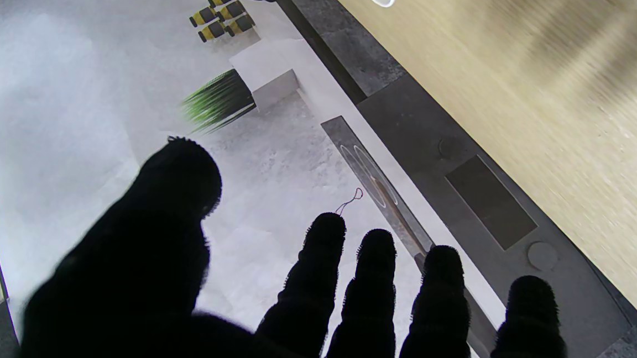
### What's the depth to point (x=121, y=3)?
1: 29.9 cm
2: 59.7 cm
2

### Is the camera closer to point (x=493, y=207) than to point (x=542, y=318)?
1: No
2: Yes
1

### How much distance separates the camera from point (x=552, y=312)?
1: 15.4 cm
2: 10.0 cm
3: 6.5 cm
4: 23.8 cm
2

